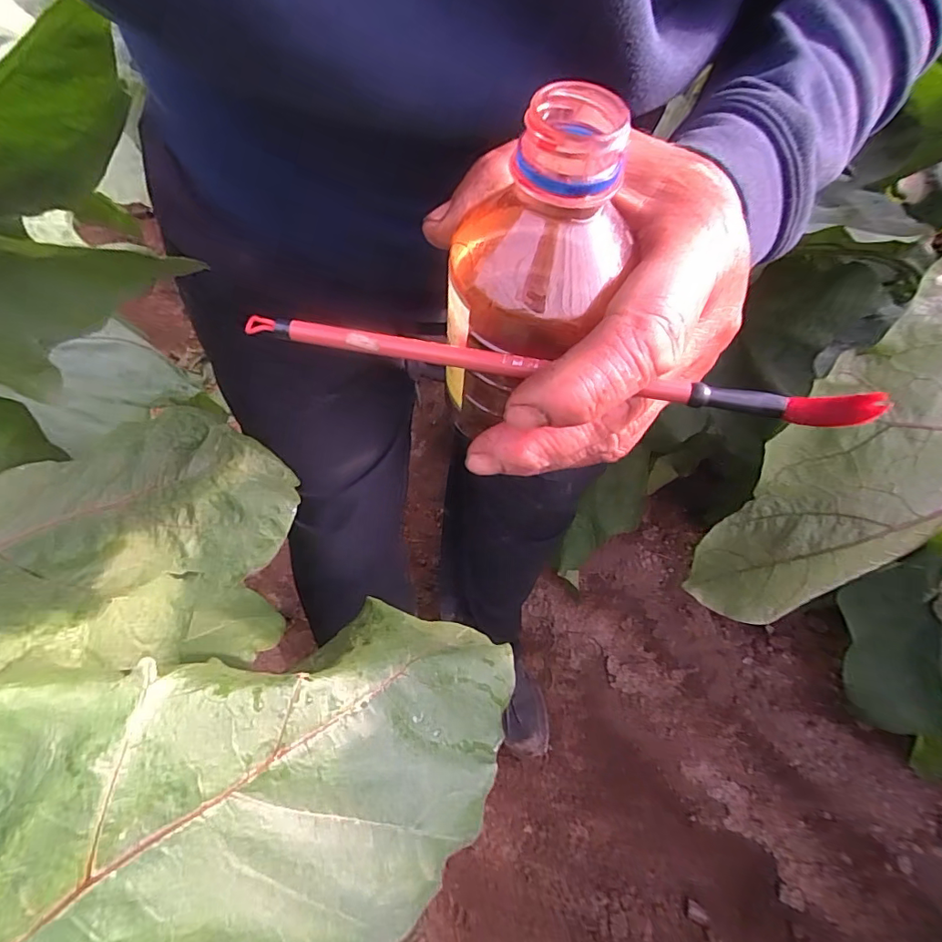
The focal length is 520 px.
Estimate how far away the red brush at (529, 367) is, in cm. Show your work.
Edge pixels: (247, 334), (884, 413)
Actual span parallel to the image plane ≈ 20.2 cm
Span in pixels = sqrt((884 - 247)^2 + (413 - 334)^2) = 642 px
Distance = focal length * actual span / span in pixels = 520 * 20.2 / 642 = 16.4 cm
